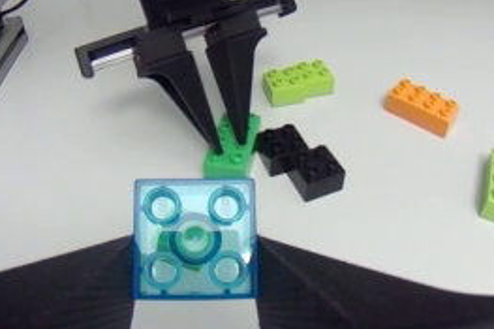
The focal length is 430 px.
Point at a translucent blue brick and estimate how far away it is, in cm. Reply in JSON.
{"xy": [192, 230], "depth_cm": 10.4}
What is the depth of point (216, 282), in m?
0.101
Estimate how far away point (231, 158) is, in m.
0.309
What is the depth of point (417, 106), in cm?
33.6
